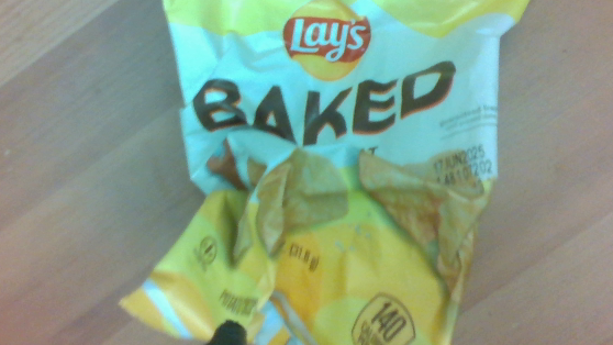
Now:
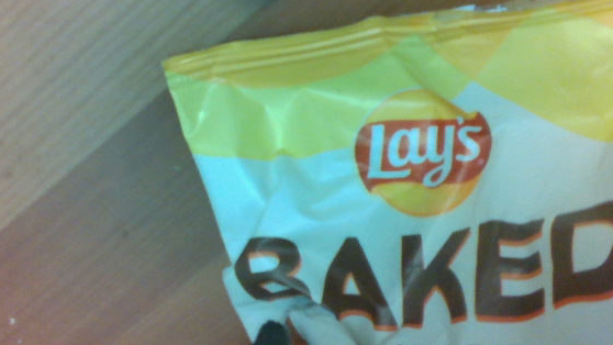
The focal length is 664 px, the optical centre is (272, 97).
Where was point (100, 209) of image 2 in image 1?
[82, 71]
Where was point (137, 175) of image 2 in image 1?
[112, 47]
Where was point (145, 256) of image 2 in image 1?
[112, 110]
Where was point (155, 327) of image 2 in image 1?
[114, 167]
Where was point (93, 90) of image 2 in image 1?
out of view
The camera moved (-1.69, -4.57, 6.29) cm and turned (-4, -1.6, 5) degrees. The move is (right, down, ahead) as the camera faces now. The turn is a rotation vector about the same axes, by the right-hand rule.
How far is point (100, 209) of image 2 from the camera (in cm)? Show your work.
Same point in image 1: (82, 71)
Lens distortion: small
Corrected for the turn = (82, 71) rotated by (4, 1.6, -5) degrees = (98, 41)
Parallax in y = 41 - 209 = -168 px
Pixels from centre = 41 - 97 = -56 px
Depth = (focal length * move down - pixels from centre * move ahead) / parallax = (664 * (-4.57) - (-56) * 6.29) / (-168) = (-3034.48 - (-352.24)) / (-168) = -2682.24 / (-168) = 16.0 cm
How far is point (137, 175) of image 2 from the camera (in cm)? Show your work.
Same point in image 1: (112, 47)
Lens distortion: small
Corrected for the turn = (112, 47) rotated by (4, 1.6, -5) degrees = (125, 14)
Parallax in y = 14 - 175 = -161 px
Pixels from centre = 14 - 97 = -83 px
Depth = (focal length * move down - pixels from centre * move ahead) / parallax = (664 * (-4.57) - (-83) * 6.29) / (-161) = (-3034.48 - (-522.07)) / (-161) = -2512.41 / (-161) = 15.6 cm
